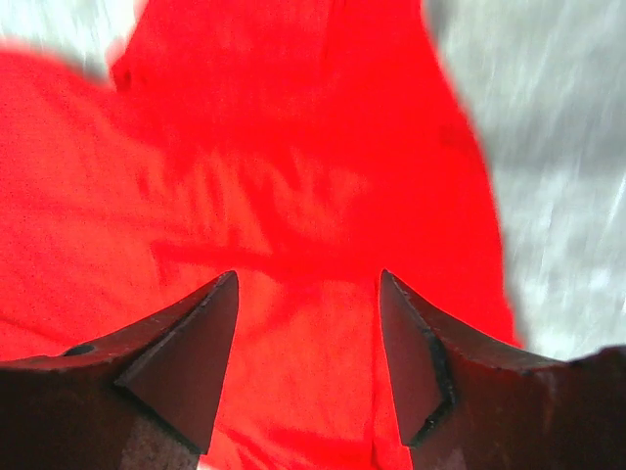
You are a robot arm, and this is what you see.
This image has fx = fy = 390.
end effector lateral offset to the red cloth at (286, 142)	1.5 cm left
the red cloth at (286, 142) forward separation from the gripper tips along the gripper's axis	9.5 cm
